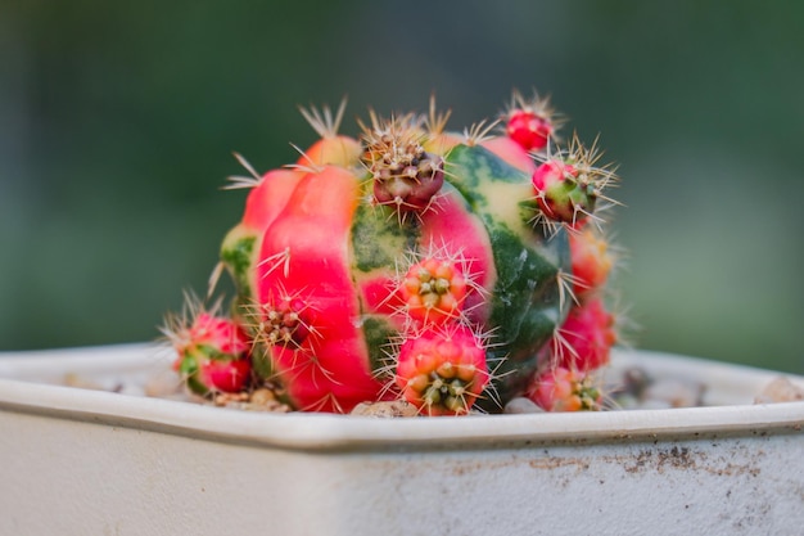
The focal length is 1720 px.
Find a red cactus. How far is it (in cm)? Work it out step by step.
Position in the image: (209, 350)
Endpoints: (183, 315), (240, 390)
Size in pixels = √((240 − 183)² + (390 − 315)²) = 94 px
Real size ≈ 1.4 cm
Depth = focal length × real size ÷ size in pixels = 1720 × 1.4 ÷ 94 = 25.6 cm
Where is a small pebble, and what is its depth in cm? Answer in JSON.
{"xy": [385, 409], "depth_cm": 21.6}
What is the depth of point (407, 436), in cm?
19.2
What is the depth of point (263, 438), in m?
0.193
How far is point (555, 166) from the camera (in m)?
0.223
